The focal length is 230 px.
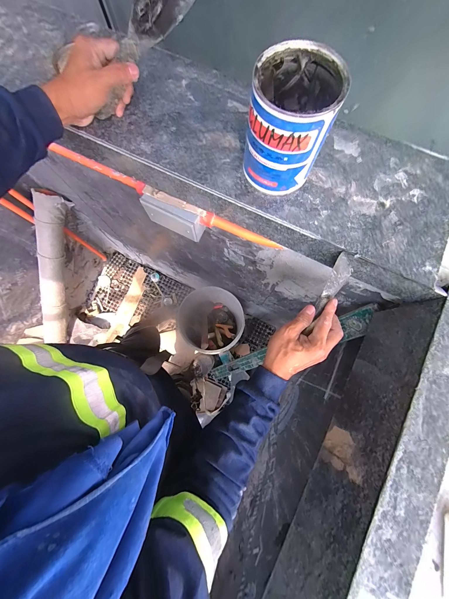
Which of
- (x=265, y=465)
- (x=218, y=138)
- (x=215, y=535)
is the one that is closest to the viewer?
(x=215, y=535)

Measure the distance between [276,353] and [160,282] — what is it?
1.19 metres

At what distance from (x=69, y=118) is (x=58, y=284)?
86.6 centimetres

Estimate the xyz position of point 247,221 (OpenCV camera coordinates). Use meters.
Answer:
(0.038, -0.131, 0.380)

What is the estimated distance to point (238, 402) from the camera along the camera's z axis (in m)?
0.35

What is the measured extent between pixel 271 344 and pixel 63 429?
0.889ft

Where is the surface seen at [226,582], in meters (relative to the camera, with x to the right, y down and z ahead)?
(0.006, 0.799, 0.640)

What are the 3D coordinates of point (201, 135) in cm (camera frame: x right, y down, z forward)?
(-3.7, -26.3, 36.4)

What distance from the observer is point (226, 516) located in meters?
0.29

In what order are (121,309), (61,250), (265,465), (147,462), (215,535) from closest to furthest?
(147,462) < (215,535) < (265,465) < (61,250) < (121,309)

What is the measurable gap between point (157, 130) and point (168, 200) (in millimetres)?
105

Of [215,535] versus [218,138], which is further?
[218,138]

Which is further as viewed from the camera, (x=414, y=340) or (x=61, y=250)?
(x=61, y=250)

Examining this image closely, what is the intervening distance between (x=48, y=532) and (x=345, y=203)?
446 millimetres

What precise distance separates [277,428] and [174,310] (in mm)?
866

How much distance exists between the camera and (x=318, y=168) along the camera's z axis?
353 mm

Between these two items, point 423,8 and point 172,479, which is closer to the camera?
point 172,479

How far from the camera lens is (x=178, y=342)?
1319mm

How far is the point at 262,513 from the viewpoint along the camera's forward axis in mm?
633

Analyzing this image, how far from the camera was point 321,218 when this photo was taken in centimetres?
33.4

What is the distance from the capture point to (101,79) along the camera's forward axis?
12.15 inches

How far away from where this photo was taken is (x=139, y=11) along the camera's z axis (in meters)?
0.31

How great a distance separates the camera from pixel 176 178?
0.36 metres
